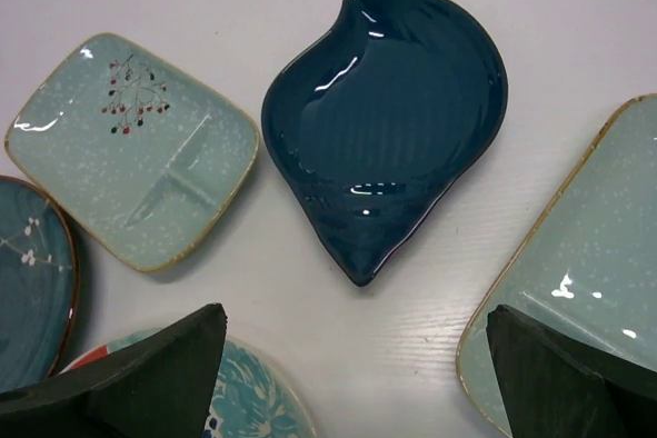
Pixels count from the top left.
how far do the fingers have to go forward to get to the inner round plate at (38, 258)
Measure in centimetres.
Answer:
12.8 cm
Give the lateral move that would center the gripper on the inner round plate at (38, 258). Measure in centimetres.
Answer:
left by 23.9 cm
